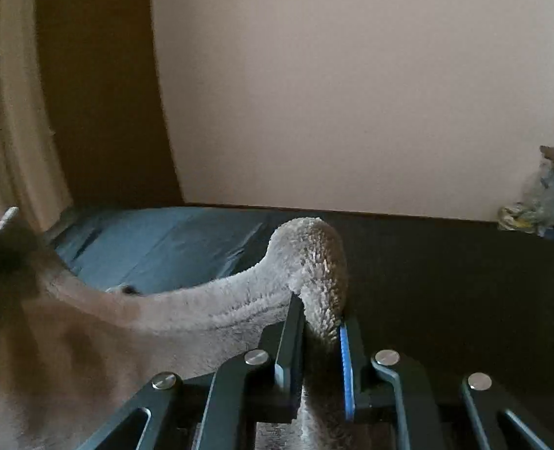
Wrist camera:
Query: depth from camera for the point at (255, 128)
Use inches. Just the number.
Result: 62.1
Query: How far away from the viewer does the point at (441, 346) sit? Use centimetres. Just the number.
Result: 24.3
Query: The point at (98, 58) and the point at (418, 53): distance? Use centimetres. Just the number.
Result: 158.2
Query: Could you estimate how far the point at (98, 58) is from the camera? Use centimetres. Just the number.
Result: 122.4
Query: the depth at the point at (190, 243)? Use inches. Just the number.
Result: 18.5
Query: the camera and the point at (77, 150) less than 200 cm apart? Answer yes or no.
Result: Yes
